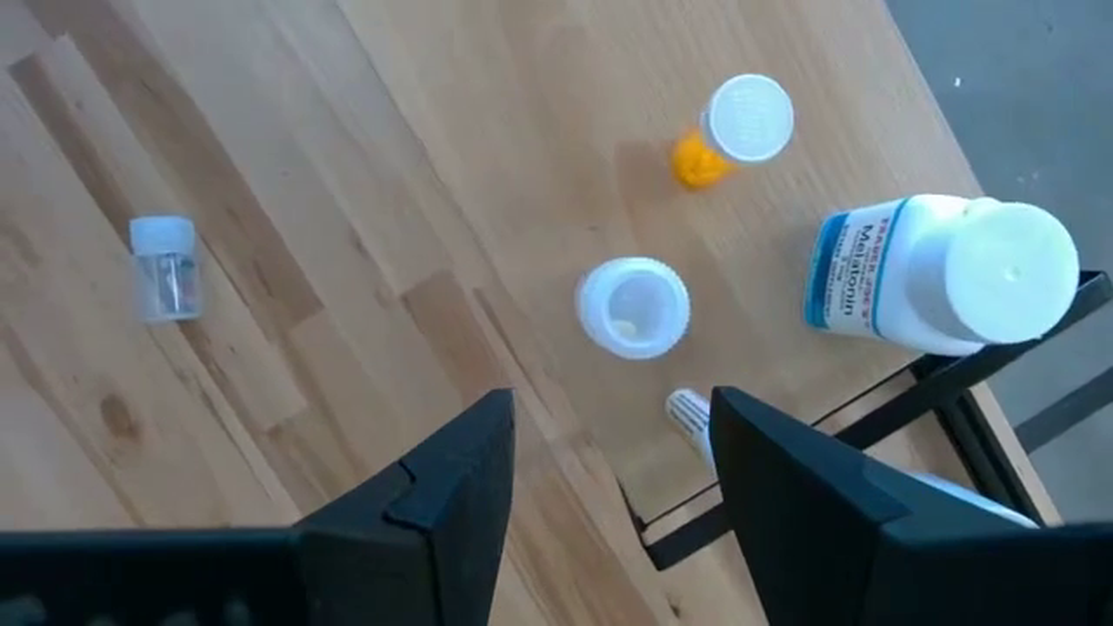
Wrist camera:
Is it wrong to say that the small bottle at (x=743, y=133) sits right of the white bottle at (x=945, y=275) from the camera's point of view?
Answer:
yes
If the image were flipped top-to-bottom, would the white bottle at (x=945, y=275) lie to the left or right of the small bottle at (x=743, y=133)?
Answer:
right
